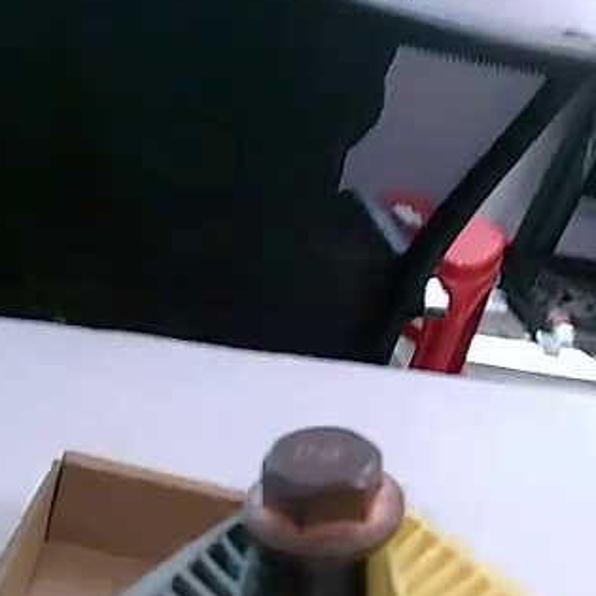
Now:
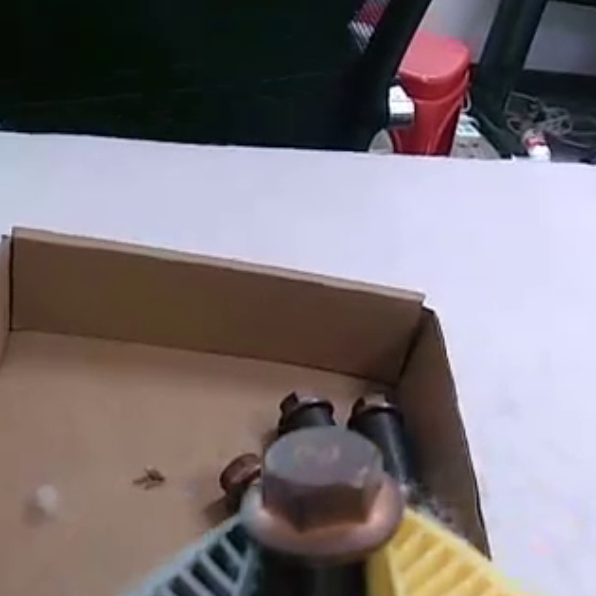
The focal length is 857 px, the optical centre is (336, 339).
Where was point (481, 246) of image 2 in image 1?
[512, 479]
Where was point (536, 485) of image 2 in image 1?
out of view
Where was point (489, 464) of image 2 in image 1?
out of view
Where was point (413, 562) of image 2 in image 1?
on the gripper
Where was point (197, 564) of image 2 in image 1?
on the gripper
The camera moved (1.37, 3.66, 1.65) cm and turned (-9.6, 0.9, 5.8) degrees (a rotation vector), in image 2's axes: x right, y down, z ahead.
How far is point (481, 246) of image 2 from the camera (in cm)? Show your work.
Same point in image 1: (512, 479)
Lens distortion: small
Corrected for the turn = (512, 479) rotated by (9.6, -0.9, -5.8) degrees = (502, 317)
Shift in y = 317 - 246 = 71 px
Pixels from centre = 317 - 339 = -22 px
Depth = (focal length * move down - pixels from centre * move ahead) / shift = (857 * 3.66 - (-22) * 1.65) / 71 = (3136.62 - (-36.3)) / 71 = 3172.92 / 71 = 44.7 cm
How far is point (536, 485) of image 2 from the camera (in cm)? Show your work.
Same point in image 1: out of view, so can't triangulate
Depth by eye: about 34.1 cm
